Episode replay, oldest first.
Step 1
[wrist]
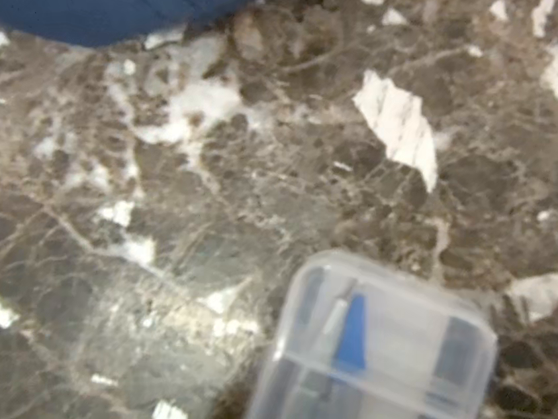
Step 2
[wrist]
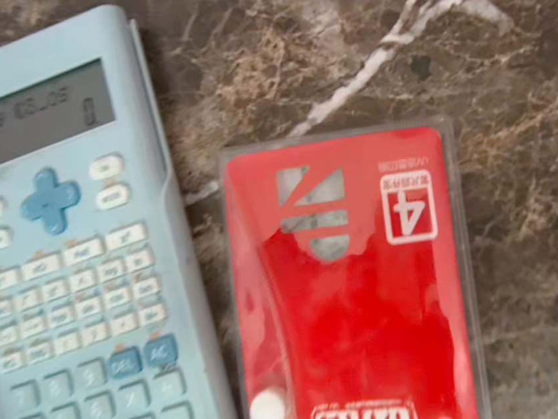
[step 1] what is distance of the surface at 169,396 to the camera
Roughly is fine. 12cm.
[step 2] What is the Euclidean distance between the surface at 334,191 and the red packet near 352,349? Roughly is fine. 5cm.
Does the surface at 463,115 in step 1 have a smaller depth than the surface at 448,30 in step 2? Yes.
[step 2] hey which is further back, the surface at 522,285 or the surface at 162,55 The surface at 162,55.
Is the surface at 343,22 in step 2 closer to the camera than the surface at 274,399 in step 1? No.
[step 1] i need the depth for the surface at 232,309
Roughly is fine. 11cm.
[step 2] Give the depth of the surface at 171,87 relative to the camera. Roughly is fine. 19cm.
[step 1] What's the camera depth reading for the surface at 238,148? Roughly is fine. 11cm.
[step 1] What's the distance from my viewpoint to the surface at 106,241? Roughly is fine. 12cm.
